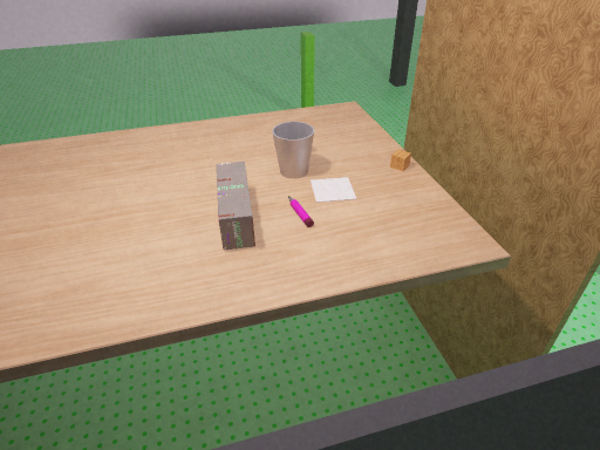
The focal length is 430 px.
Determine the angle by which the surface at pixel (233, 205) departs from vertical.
90 degrees
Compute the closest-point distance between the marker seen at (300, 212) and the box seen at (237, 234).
0.079 m
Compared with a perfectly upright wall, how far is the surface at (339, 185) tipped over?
90 degrees
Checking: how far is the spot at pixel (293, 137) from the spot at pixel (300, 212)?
0.220 m
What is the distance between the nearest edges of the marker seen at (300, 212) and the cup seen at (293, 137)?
0.078 m
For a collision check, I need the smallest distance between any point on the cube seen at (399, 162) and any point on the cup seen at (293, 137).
0.181 m
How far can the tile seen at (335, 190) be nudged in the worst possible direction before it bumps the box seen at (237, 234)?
0.134 m
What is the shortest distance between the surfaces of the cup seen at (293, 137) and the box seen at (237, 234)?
0.082 m
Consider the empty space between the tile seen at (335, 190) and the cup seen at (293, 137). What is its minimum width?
0.023 m
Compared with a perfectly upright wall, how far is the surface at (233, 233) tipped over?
0 degrees
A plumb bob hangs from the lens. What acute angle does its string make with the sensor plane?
38 degrees
